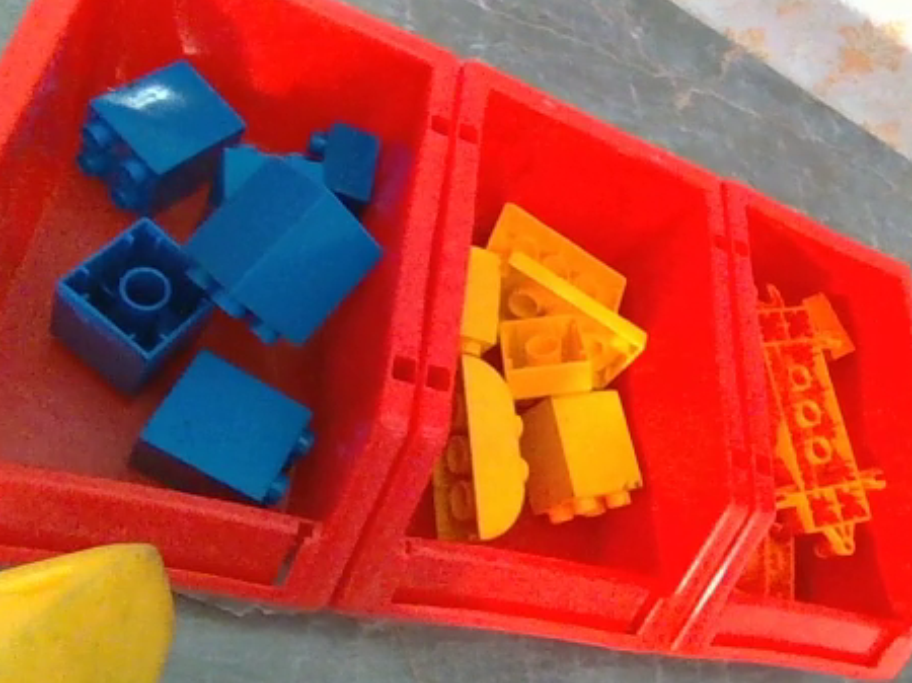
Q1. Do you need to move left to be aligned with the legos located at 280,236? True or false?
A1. true

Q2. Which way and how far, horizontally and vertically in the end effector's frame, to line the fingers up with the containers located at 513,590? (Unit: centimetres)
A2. left 1.2 cm / down 12.4 cm

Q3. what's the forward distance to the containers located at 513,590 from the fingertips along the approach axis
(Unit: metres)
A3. roughly 0.115 m

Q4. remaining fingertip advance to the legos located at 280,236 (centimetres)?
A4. roughly 12.8 cm

